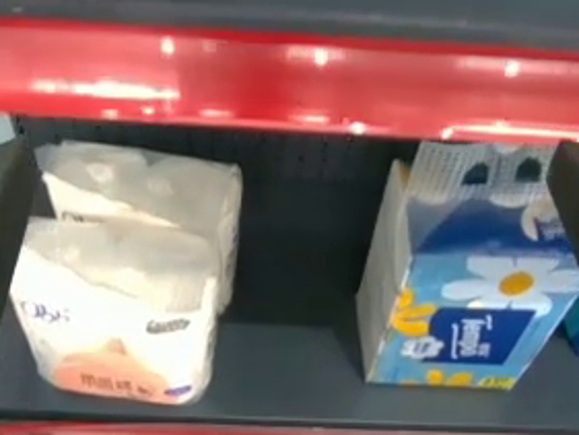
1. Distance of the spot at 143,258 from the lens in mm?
506mm, roughly.
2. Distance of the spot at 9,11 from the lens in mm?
257mm, roughly.
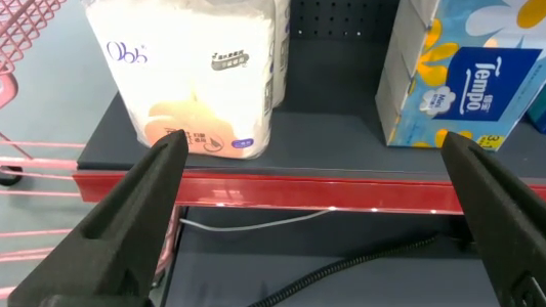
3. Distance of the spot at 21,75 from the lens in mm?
1374mm, roughly.
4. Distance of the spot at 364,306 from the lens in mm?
667mm, roughly.
